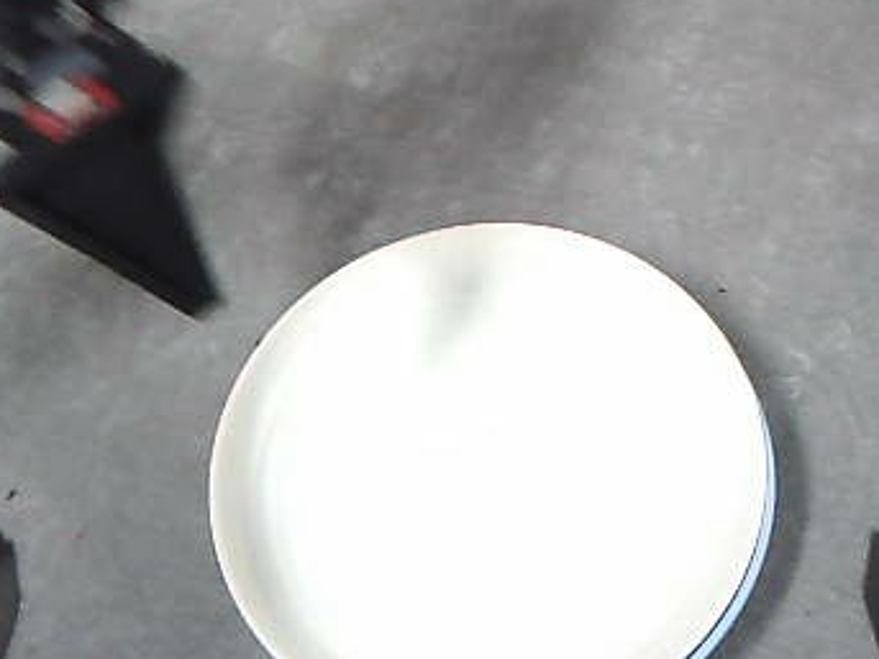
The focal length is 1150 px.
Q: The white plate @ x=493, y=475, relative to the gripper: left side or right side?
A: right
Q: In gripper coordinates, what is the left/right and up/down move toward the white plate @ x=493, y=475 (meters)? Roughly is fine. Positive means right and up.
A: (0.02, -0.16)
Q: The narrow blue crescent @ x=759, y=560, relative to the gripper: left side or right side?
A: right
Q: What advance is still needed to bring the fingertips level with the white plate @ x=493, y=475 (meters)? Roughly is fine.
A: 0.28
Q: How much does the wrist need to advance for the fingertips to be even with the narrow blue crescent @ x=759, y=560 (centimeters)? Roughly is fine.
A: 22
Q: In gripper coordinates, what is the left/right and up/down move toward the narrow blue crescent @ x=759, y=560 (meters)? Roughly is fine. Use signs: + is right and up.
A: (0.11, -0.15)
